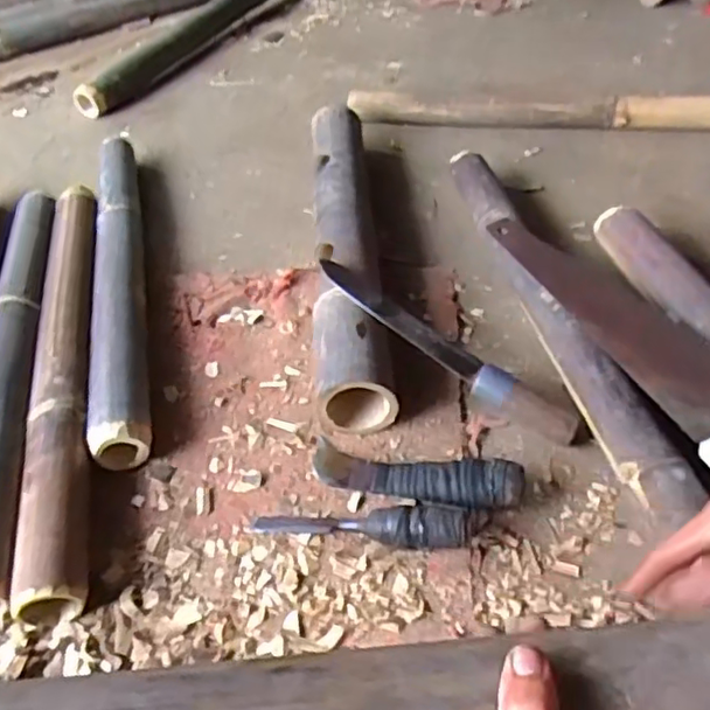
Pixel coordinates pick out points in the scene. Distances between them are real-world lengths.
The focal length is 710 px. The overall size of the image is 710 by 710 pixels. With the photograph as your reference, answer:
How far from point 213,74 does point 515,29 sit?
592 millimetres

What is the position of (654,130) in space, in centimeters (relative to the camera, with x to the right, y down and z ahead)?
(43.3, -32.6, 102.7)

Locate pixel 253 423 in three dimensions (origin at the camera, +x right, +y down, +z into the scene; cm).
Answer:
(-10.6, 7.1, 74.5)

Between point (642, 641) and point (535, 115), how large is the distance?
2.986ft

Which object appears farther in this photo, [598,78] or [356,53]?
[356,53]

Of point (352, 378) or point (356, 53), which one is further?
point (356, 53)

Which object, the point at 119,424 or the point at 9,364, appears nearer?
the point at 119,424

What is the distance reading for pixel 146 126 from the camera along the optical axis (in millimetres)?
1212

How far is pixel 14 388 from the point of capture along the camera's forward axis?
74.6 cm

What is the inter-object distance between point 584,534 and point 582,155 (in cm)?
58.9

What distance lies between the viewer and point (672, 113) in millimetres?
1011

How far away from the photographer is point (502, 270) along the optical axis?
2.789 feet

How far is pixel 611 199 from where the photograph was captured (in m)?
0.952

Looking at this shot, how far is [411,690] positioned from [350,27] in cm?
140.1

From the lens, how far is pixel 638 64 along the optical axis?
3.927 ft

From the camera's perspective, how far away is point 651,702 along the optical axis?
0.295 m

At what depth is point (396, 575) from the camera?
2.040 feet

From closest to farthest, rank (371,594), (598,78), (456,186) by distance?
1. (371,594)
2. (456,186)
3. (598,78)

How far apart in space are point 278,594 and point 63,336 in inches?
14.46

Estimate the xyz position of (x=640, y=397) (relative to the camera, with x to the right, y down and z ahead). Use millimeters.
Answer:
(260, 38, 658)

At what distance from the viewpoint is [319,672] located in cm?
29.8

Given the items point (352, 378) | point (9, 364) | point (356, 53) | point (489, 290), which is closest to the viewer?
point (352, 378)

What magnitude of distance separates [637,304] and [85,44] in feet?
4.221
